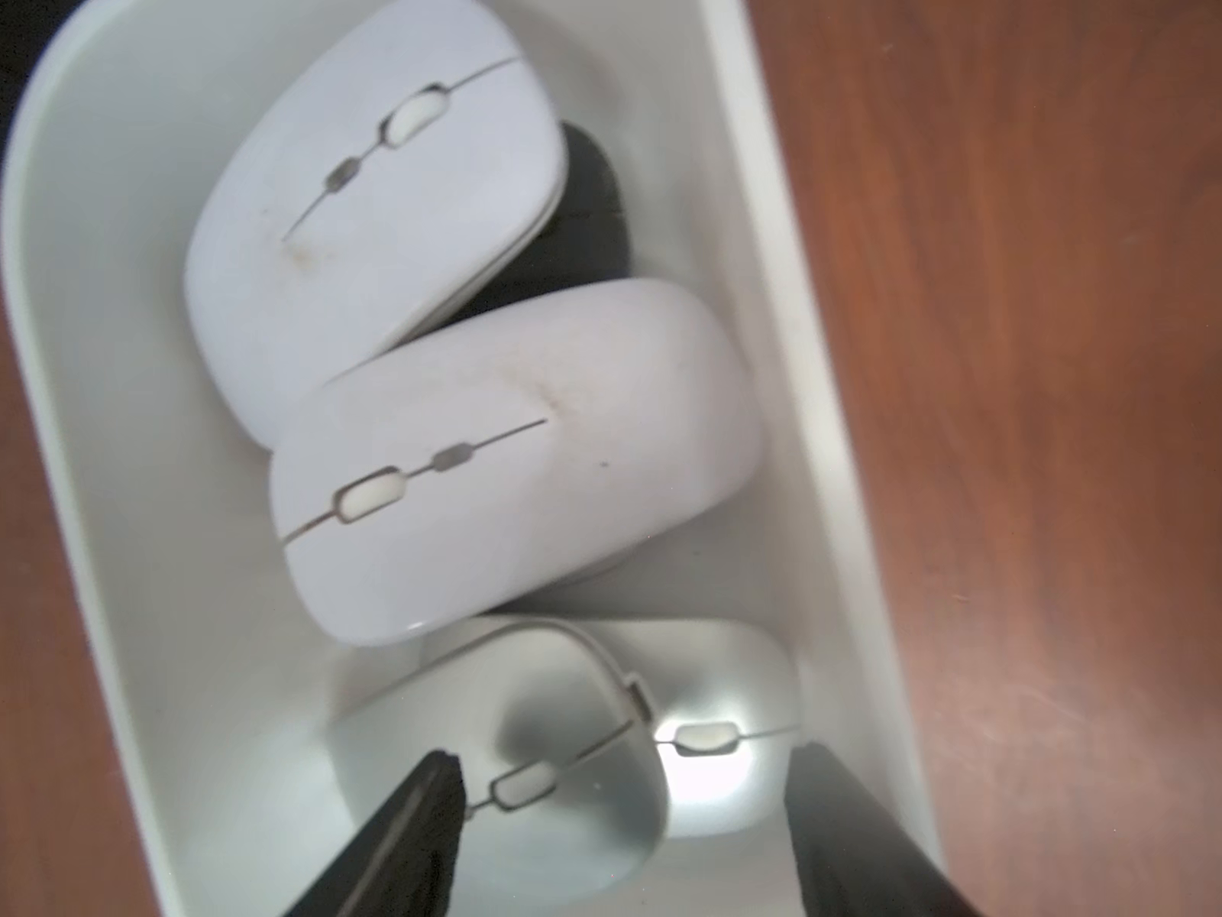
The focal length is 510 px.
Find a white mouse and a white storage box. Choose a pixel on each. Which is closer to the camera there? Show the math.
White mouse: pixel (394, 179), depth ≈ 10.6 cm
White storage box: pixel (226, 682), depth ≈ 13.5 cm
Comparison: 10.6 < 13.5
Answer: white mouse
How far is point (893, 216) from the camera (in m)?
0.133
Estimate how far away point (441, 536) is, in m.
0.105
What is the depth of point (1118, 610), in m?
0.127
